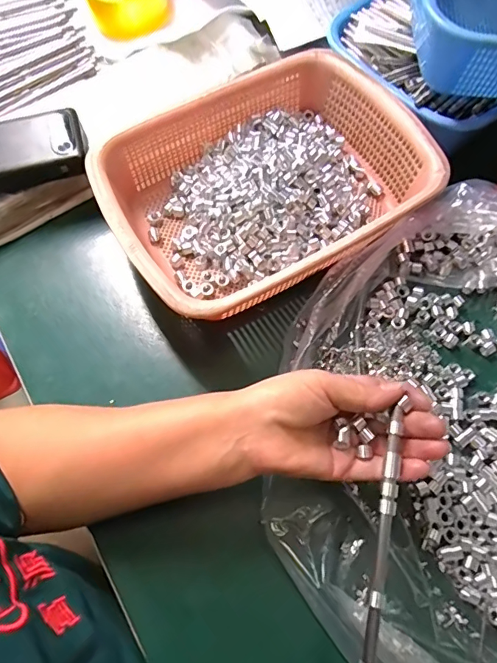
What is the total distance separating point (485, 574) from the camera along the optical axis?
339 millimetres

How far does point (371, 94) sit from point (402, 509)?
39.0 cm

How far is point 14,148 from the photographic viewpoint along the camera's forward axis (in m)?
0.424

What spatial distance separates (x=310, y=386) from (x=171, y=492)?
12.4 cm

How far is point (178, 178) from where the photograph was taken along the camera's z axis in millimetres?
470

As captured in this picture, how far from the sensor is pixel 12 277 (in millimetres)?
441

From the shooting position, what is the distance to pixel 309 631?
1.075 ft

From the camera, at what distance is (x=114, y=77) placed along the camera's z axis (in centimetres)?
50.9

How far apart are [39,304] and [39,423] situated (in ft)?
0.459

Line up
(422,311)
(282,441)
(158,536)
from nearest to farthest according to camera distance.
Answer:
(282,441) → (158,536) → (422,311)

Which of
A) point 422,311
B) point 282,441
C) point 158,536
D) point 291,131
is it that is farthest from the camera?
point 291,131

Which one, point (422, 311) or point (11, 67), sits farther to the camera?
point (11, 67)

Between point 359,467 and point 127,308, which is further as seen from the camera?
point 127,308

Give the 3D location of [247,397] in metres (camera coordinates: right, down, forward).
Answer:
(-0.001, 0.047, 0.318)

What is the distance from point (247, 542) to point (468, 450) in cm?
19.8

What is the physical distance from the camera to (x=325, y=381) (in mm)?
310

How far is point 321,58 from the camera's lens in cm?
46.1

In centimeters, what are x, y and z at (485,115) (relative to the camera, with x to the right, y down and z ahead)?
(22.8, -20.7, 43.1)

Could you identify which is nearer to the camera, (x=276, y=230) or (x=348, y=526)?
(x=348, y=526)

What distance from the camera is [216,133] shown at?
0.472m

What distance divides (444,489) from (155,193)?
1.276ft

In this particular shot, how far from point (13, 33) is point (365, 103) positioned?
391mm

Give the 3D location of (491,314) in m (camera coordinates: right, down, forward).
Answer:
(0.234, -0.017, 0.432)
